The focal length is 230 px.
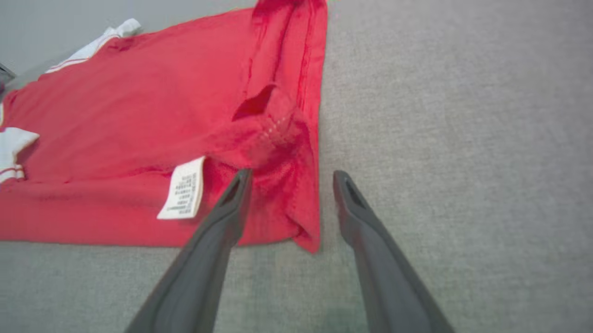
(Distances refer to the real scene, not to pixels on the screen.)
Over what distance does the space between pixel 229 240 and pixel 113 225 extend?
11.6 centimetres

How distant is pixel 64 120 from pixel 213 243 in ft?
0.871

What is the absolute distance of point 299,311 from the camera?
0.326 ft

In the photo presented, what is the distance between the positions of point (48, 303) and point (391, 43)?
29.2 cm

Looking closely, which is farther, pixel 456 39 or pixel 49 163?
pixel 49 163

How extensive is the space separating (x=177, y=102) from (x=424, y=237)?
19.7 centimetres

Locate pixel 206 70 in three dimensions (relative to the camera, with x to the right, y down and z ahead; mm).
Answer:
(-79, -83, 201)

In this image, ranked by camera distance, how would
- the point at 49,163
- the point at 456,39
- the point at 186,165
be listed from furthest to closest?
the point at 49,163 > the point at 456,39 > the point at 186,165

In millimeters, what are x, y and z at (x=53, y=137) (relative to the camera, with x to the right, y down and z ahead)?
(-234, -25, 208)

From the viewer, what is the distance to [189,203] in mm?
108

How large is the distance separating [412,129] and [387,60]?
0.061 metres

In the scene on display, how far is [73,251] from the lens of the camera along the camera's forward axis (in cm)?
14.7

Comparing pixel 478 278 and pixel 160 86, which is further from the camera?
pixel 160 86

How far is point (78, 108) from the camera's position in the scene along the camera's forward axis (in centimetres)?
22.3

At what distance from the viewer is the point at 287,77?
0.166 meters

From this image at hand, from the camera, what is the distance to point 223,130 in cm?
12.4

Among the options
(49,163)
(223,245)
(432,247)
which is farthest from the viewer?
(49,163)

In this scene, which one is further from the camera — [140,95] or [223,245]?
[140,95]

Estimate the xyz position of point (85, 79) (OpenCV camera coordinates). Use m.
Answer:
(-0.249, -0.099, 0.257)

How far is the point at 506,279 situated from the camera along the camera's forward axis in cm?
8.7

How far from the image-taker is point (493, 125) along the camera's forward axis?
11.8 centimetres

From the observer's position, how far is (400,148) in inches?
4.83

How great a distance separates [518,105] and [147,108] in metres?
0.262
